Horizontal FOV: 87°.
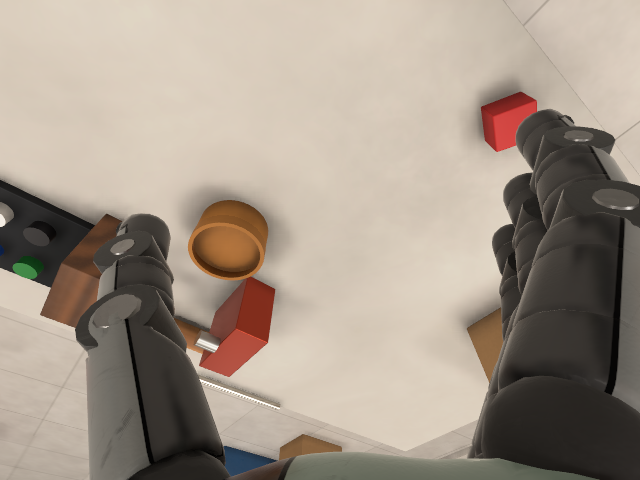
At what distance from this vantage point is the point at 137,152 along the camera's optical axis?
474mm

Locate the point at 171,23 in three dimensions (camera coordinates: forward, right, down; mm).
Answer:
(381, -167, -243)

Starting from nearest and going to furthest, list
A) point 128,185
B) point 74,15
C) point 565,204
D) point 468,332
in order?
point 565,204, point 74,15, point 128,185, point 468,332

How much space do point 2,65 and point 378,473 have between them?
1.919ft

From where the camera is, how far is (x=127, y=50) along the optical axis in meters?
0.40

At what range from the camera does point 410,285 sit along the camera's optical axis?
25.06 inches

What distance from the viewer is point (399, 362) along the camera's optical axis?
792 millimetres

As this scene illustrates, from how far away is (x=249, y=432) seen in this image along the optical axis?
277.0 centimetres

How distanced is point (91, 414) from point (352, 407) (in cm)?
96.0

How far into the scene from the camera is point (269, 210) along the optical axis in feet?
1.75

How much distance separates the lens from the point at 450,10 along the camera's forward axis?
0.37 m

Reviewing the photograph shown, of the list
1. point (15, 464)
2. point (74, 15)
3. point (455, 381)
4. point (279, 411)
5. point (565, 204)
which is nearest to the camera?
point (565, 204)

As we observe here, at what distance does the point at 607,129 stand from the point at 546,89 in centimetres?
114.8

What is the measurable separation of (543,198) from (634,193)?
18 mm

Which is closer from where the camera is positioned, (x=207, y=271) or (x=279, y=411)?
(x=207, y=271)

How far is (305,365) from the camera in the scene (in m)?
0.80

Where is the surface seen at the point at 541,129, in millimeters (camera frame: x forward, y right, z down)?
(103, 67, -33)

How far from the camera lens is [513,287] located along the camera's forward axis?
115 millimetres

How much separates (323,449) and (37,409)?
7.223ft

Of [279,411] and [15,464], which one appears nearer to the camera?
[279,411]

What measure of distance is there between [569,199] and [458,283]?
1.998 ft

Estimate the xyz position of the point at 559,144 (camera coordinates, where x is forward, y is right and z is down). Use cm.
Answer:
(8.9, 6.3, -2.5)
